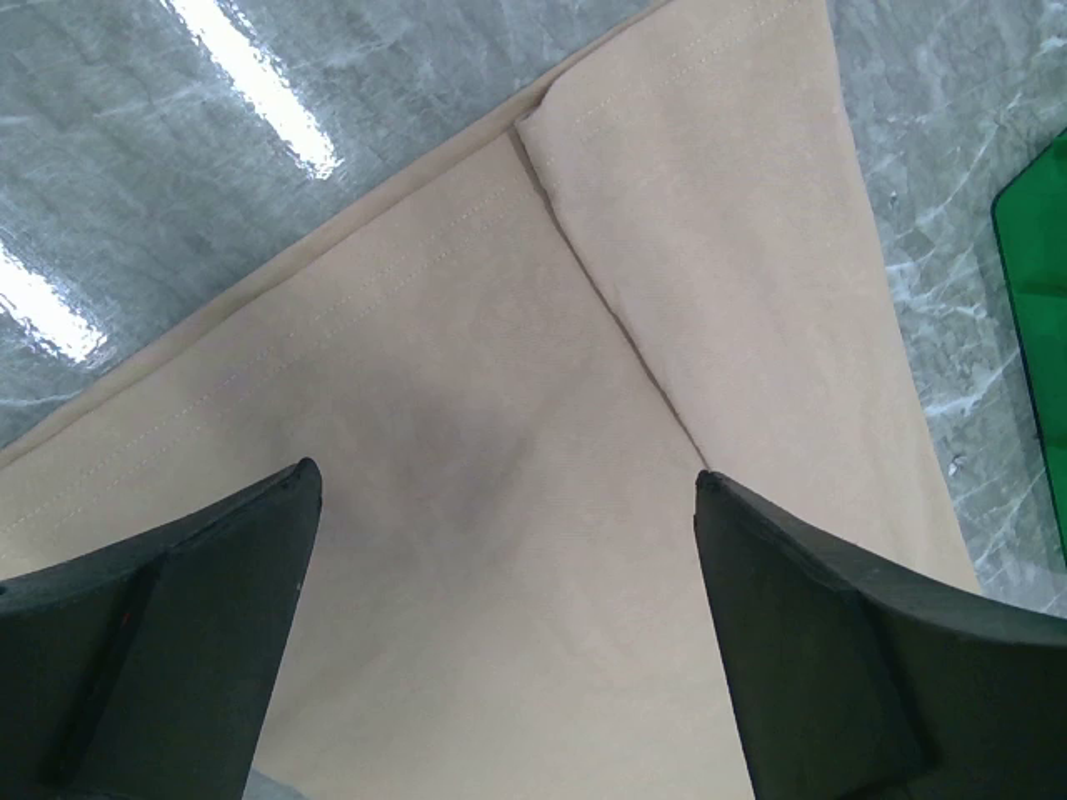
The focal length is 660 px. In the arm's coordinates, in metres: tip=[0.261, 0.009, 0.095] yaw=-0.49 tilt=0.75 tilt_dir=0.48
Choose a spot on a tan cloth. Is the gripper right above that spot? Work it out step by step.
Tan cloth: pixel (636, 295)
Going straight down, the gripper lands at: (399, 392)
Error right in the image ≈ 0.094 m
Error up in the image ≈ 0.028 m
Image right, in the arm's axes = (cos(yaw), sin(yaw)) = (cos(-0.49), sin(-0.49)) = (0.882, -0.471)
Image up, in the arm's axes = (-sin(yaw), cos(yaw)) = (0.471, 0.882)
Move = error right × image right + error up × image up = 0.094 × (0.882, -0.471) + 0.028 × (0.471, 0.882) = (0.096, -0.020) m
New position = tip + move = (0.261, 0.009) + (0.096, -0.020) = (0.357, -0.011) m
Length of the move = √(0.096² + (-0.020)²) = 0.098 m
Lined up (within 0.02 m)? 0.098 ≥ 0.02, so no
